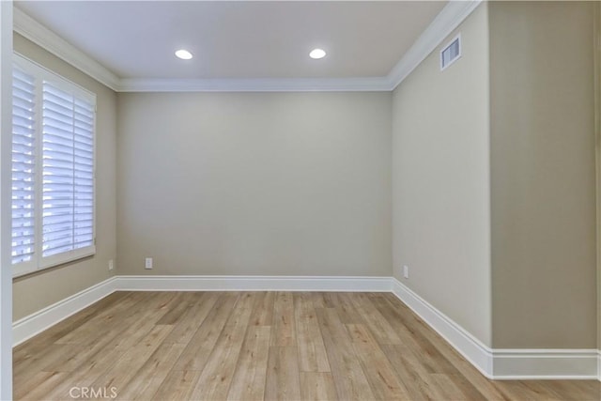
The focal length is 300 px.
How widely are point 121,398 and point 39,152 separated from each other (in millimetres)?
2229

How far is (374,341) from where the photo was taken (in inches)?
96.8

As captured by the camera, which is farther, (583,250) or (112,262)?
(112,262)

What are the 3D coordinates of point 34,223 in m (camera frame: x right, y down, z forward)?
(-2.32, 0.20, 2.58)

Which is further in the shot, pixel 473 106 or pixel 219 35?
pixel 219 35

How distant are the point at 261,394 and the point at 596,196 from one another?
2.48 meters

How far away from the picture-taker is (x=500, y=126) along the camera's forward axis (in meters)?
1.98

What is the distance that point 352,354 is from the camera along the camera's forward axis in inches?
88.4

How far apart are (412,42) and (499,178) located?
5.39ft

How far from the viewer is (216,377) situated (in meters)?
1.96

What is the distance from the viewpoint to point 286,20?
8.05 feet

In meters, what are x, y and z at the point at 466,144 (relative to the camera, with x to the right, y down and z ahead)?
(1.25, -0.42, 2.23)

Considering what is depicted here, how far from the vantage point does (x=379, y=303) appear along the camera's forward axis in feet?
11.0

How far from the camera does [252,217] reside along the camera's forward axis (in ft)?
12.5

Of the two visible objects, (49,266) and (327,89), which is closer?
(49,266)

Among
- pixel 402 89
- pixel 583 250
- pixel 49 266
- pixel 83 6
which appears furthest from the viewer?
pixel 402 89

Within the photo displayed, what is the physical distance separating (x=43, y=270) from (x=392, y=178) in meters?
3.80

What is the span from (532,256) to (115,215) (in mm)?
4306

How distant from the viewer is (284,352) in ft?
7.43

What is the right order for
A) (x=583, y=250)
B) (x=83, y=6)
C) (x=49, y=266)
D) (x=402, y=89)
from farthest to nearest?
(x=402, y=89) → (x=49, y=266) → (x=83, y=6) → (x=583, y=250)

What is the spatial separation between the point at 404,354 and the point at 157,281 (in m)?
3.04

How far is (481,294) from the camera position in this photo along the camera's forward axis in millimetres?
2057

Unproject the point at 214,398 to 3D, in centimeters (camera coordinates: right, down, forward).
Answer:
(-51, 117, 175)
